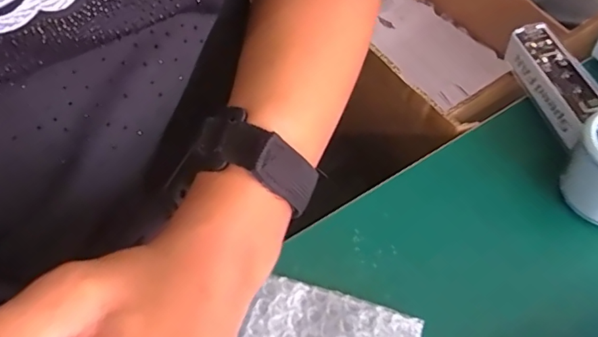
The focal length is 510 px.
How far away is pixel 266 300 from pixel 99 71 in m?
0.159

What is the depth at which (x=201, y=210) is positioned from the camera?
0.751 ft

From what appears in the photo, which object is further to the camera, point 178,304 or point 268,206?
point 268,206

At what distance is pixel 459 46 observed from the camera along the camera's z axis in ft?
2.633

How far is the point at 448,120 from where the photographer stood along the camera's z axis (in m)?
0.376

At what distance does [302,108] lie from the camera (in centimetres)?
25.7

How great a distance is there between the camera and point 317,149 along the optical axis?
10.60 inches

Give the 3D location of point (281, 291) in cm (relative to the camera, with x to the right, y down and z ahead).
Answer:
(-1.0, 7.1, 31.0)

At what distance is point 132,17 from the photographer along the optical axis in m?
0.213

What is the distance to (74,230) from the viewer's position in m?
0.284

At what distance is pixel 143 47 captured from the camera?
248 mm

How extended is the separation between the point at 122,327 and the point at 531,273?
250 mm

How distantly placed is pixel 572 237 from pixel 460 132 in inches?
3.90

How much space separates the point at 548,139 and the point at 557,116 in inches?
0.91

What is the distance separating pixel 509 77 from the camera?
0.401m

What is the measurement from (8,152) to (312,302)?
7.24 inches

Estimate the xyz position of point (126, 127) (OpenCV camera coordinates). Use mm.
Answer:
(-89, -22, 261)

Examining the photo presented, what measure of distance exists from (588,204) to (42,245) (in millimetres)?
322

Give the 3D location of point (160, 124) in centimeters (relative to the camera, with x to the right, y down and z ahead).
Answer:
(-7.5, -2.5, 27.2)
